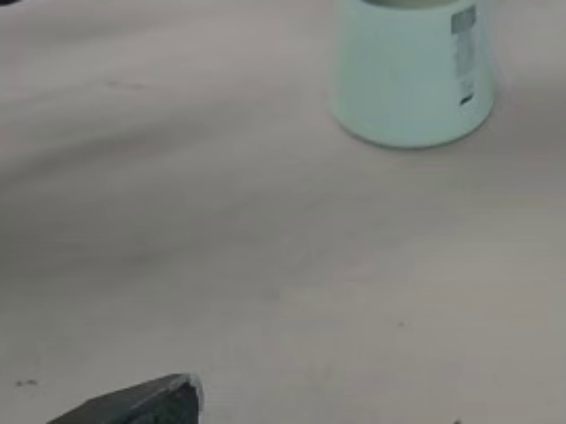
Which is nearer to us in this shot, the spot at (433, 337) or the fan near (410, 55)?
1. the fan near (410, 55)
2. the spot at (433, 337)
2

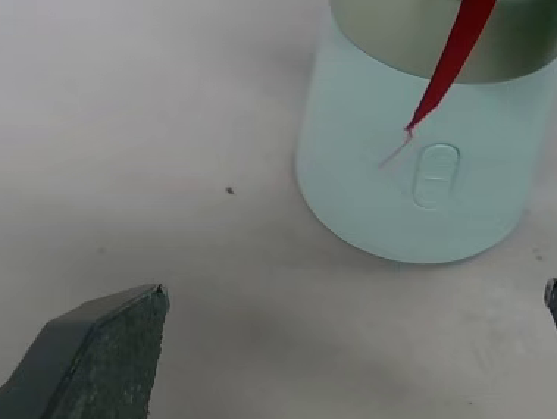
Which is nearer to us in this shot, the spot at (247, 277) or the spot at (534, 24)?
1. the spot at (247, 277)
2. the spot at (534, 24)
2

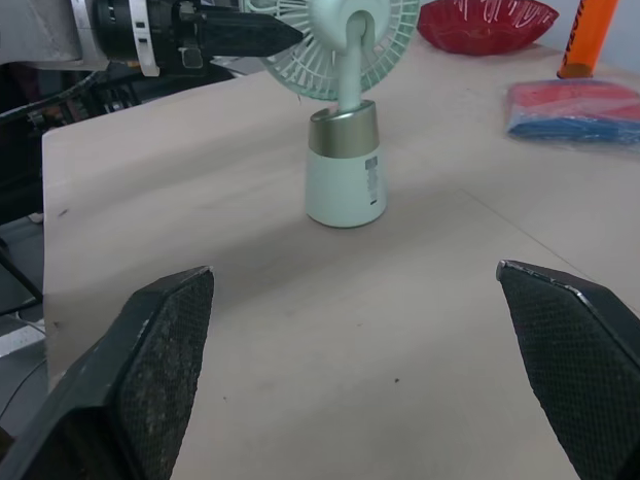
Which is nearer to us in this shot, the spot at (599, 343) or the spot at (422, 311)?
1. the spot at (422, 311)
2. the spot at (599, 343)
2

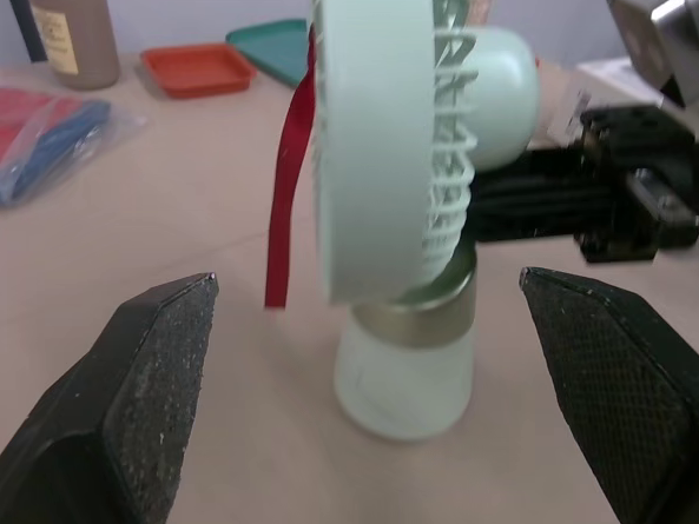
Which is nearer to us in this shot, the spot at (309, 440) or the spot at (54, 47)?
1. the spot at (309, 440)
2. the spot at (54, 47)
1

